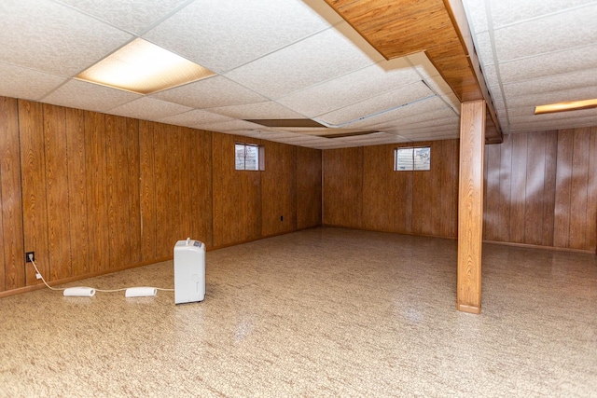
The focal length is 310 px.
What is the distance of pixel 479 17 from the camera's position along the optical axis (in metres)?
1.72

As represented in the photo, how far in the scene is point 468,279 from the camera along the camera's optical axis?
2967 mm

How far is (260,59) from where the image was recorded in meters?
2.21

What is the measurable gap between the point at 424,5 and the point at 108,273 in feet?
14.9

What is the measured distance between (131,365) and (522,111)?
4903 millimetres

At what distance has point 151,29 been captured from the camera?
5.89 ft

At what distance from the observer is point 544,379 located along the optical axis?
1.95 meters

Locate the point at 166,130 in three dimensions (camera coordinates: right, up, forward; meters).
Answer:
(-2.02, 1.06, 4.75)

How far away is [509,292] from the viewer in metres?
3.44

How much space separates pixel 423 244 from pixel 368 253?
140 cm

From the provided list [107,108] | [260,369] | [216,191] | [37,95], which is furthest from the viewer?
[216,191]

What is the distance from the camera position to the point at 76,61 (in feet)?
7.48

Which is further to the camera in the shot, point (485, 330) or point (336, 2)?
point (485, 330)

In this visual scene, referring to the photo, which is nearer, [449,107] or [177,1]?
[177,1]

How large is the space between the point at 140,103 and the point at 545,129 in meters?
6.27

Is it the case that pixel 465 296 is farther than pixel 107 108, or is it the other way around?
pixel 107 108

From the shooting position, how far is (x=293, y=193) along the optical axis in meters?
7.50

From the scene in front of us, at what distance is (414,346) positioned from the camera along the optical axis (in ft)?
7.70

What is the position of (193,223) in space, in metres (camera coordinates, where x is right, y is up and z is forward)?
(-1.76, -0.41, 5.20)

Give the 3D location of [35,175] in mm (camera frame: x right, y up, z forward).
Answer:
(-2966, 263, 3502)

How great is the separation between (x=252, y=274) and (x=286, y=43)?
299cm

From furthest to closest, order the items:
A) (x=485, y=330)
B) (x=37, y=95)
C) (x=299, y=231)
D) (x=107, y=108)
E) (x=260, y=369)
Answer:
(x=299, y=231) → (x=107, y=108) → (x=37, y=95) → (x=485, y=330) → (x=260, y=369)

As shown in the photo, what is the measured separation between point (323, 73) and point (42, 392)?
2.83 m
